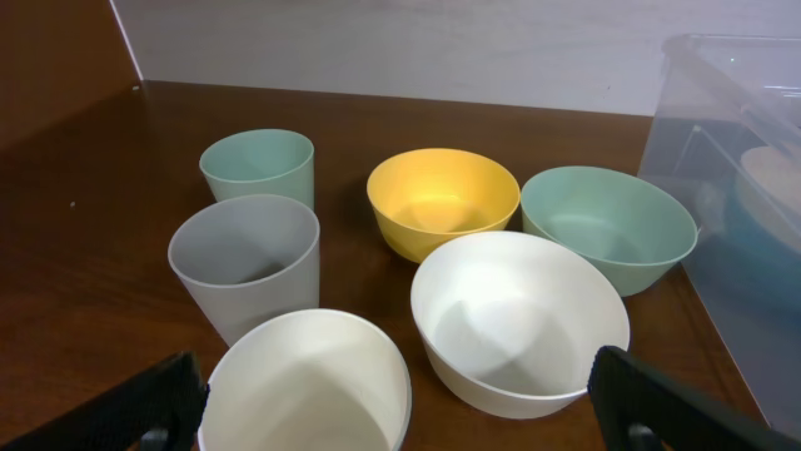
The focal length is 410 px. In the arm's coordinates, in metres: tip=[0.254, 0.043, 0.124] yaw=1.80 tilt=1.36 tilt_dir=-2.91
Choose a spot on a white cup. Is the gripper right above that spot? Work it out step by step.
White cup: at (243, 252)
Going straight down, the gripper lands: below the picture
Gap right in the picture ≈ -0.101 m
Gap up in the picture ≈ 0.140 m
Picture right, in the arm's axes = (cos(yaw), sin(yaw)) = (cos(1.80), sin(1.80)) = (-0.227, 0.974)
Picture up, in the arm's axes = (-sin(yaw), cos(yaw)) = (-0.974, -0.227)
Move = gap right × picture right + gap up × picture up = -0.101 × (-0.227, 0.974) + 0.140 × (-0.974, -0.227) = (-0.113, -0.130) m
Target = tip + move = (0.254, 0.043) + (-0.113, -0.130) = (0.141, -0.087) m
Length of the move = √((-0.113)² + (-0.130)²) = 0.172 m
Lined up (within 0.02 m)? 0.172 ≥ 0.02, so no
